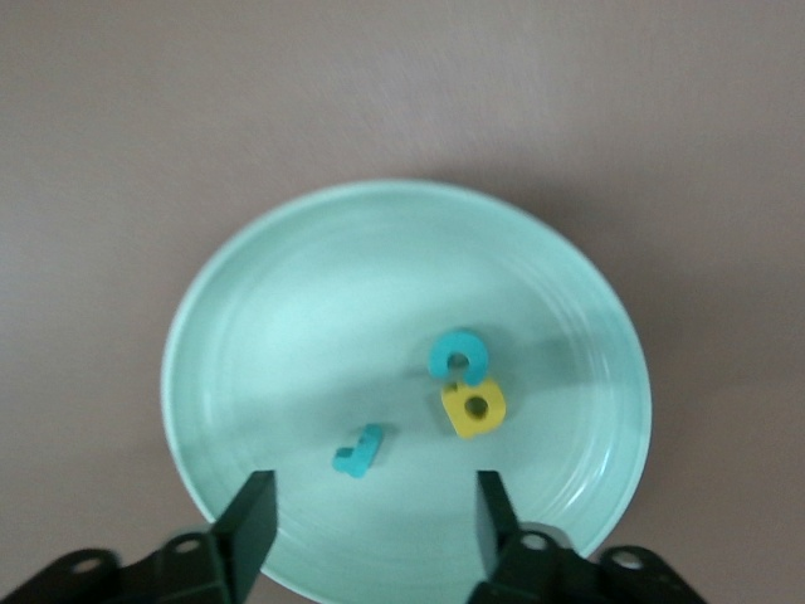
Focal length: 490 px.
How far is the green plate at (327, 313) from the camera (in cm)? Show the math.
Real size: about 19.2 cm
Edges: (161, 392), (649, 392)
Apparent size = 649 - 161 = 488 px
Distance = focal length * real size / apparent size = 490 * 19.2 / 488 = 19.3 cm
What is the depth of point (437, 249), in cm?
19.0
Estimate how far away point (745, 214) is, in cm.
18.8
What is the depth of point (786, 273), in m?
0.193
